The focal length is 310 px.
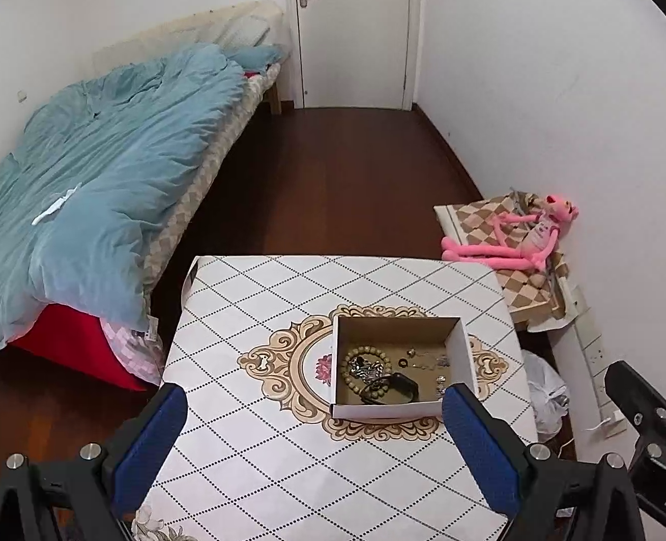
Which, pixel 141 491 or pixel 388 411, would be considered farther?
pixel 388 411

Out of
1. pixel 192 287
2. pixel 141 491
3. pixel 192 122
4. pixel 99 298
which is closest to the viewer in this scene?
pixel 141 491

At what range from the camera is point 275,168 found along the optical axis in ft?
5.228

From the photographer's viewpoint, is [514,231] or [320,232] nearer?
[514,231]

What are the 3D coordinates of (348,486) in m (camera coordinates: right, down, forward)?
(0.023, 0.261, 0.314)

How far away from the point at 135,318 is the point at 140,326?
2.8 cm

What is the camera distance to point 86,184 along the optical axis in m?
0.473

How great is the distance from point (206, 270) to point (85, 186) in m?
0.323

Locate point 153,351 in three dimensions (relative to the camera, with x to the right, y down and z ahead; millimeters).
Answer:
(-356, 156, 532)

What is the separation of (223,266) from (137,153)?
398 millimetres

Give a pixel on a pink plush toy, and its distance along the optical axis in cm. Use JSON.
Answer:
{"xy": [529, 239], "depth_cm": 81.3}

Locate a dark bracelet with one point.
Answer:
(384, 390)

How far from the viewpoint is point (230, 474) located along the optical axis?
1.039 feet

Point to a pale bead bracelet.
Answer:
(357,354)

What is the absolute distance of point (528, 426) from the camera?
0.353 m

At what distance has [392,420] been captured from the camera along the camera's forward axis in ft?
1.220

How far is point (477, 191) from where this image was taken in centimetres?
137.4

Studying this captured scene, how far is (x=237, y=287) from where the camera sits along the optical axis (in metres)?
0.515

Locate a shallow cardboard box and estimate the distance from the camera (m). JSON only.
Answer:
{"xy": [461, 351], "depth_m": 0.385}

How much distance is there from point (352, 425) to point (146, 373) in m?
0.456

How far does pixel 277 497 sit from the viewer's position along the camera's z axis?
0.989ft

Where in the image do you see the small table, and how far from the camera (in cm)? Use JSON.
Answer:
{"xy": [260, 458], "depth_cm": 33.5}

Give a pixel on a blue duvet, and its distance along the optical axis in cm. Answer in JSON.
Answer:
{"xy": [82, 193], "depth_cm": 44.6}
